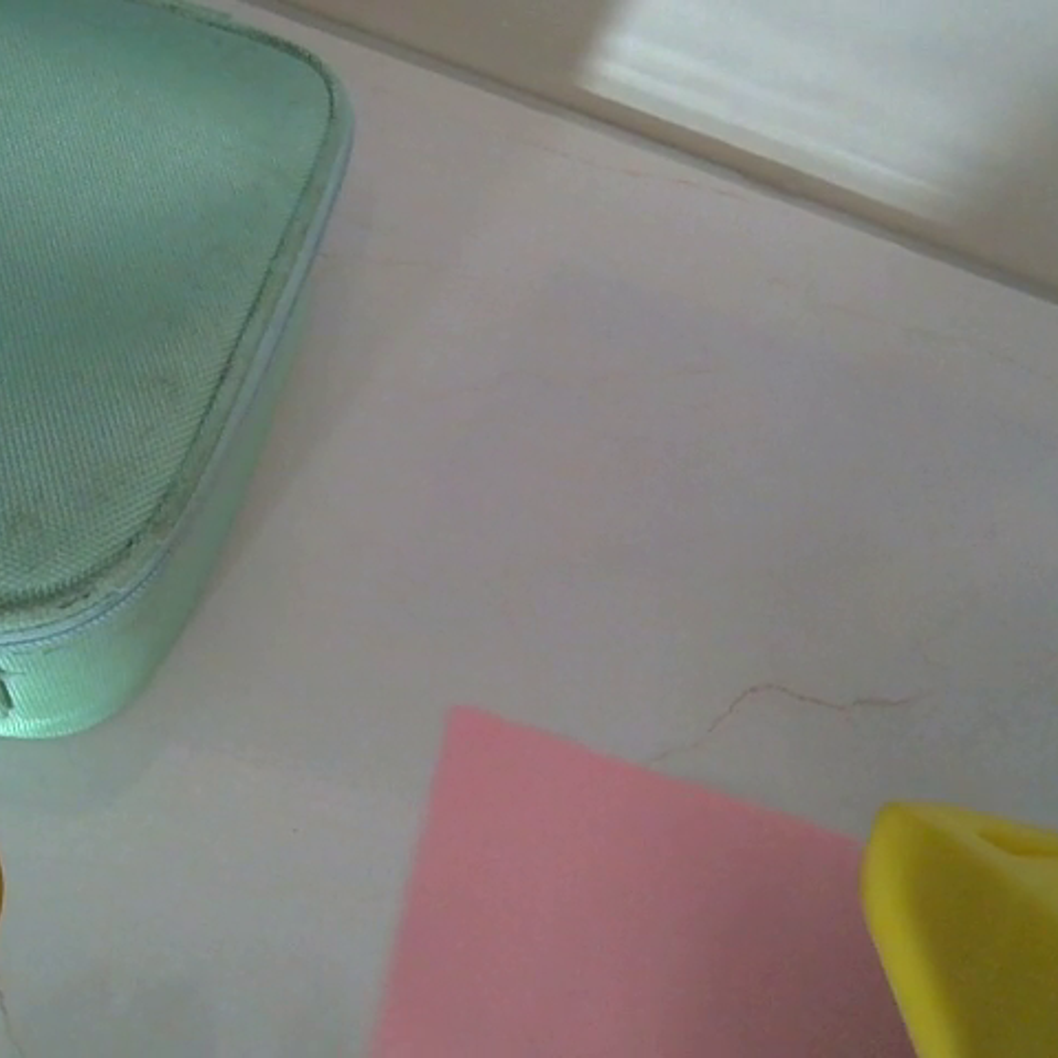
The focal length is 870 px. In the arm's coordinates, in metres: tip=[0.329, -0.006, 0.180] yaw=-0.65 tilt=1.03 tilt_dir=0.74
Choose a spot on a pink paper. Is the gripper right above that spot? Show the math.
Pink paper: at (605, 909)
Spot straight below the gripper: (255, 973)
Offset right in the image ~ 0.104 m
Offset up in the image ~ 0.019 m
Image right, in the arm's axes = (cos(yaw), sin(yaw)) = (cos(-0.65), sin(-0.65)) = (0.796, -0.605)
Image up, in the arm's axes = (-sin(yaw), cos(yaw)) = (0.605, 0.796)
Move = offset right * image right + offset up * image up = 0.104 * (0.796, -0.605) + 0.019 * (0.605, 0.796) = (0.094, -0.048) m
Goal = tip + move = (0.329, -0.006) + (0.094, -0.048) = (0.423, -0.054) m
Length of the move = sqrt(0.094**2 + (-0.048)**2) = 0.106 m
Lined up (within 0.02 m)? 0.106 >= 0.02, so no
